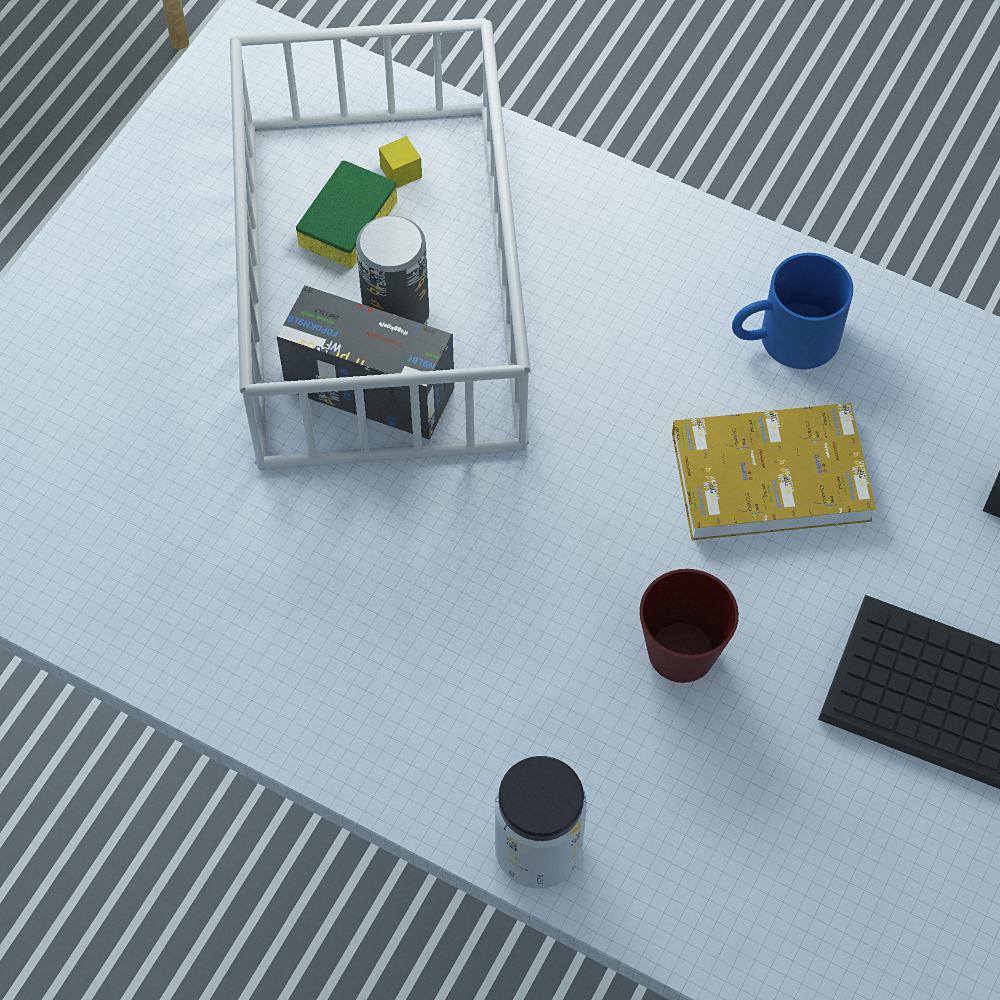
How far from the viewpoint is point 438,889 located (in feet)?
8.134

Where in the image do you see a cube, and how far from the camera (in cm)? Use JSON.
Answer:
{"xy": [400, 161], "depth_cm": 207.9}

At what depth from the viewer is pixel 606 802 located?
1.777 metres

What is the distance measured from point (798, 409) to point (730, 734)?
335mm

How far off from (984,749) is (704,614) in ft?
0.891

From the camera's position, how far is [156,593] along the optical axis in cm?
187.5

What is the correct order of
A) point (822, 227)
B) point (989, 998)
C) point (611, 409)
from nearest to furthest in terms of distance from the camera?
point (989, 998) → point (611, 409) → point (822, 227)

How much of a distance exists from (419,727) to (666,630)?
0.795 feet

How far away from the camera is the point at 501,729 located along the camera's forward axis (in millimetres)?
1810

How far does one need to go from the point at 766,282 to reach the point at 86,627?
0.752 m

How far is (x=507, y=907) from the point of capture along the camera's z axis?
68.47 inches

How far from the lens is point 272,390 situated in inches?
71.57

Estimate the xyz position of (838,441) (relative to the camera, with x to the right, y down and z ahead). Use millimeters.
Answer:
(321, -55, 1927)

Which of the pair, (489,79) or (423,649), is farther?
(489,79)

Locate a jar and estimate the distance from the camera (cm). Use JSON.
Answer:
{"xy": [539, 822], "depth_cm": 163.2}

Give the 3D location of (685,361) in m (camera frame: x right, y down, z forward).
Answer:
(0.183, -0.136, 2.000)

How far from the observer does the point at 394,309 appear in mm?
1961

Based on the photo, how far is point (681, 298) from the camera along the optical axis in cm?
203.6

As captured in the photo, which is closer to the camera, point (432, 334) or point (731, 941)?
point (731, 941)
